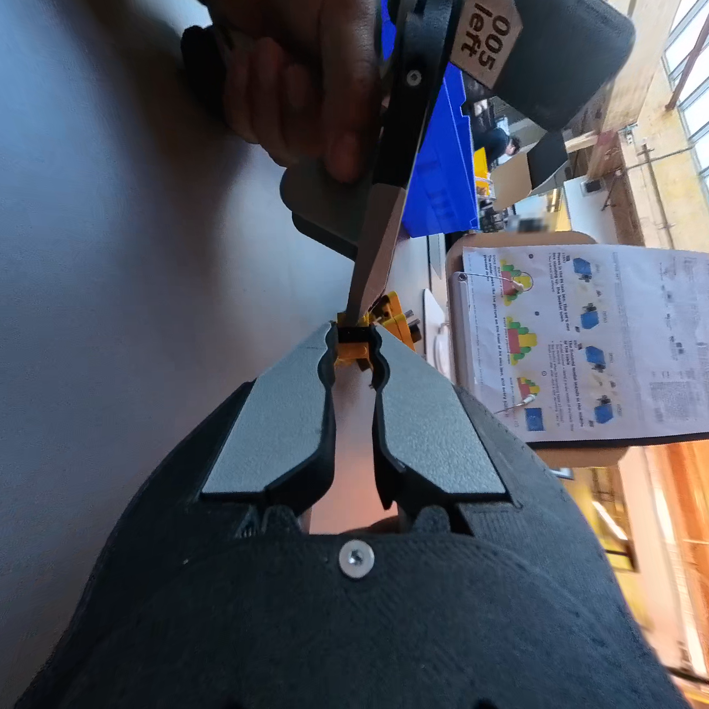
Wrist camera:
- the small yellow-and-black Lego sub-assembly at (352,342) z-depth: 14.9 cm
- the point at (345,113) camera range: 12.3 cm
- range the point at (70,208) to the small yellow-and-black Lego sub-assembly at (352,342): 11.8 cm
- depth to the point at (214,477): 6.7 cm
